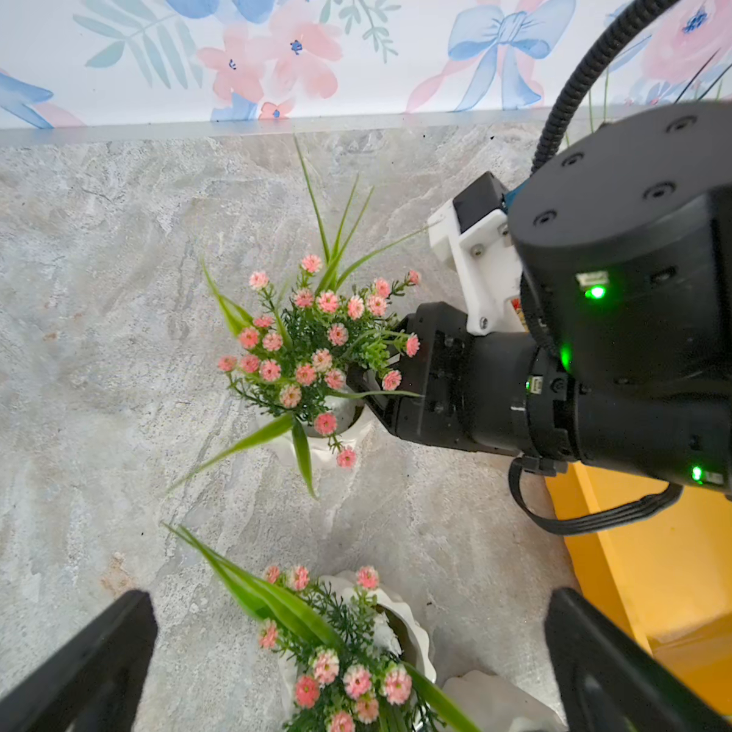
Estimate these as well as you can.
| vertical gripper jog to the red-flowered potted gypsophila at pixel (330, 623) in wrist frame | Down 9 cm |
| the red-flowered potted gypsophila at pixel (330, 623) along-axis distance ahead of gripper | 6 cm |
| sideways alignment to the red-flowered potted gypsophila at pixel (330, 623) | Left 1 cm |
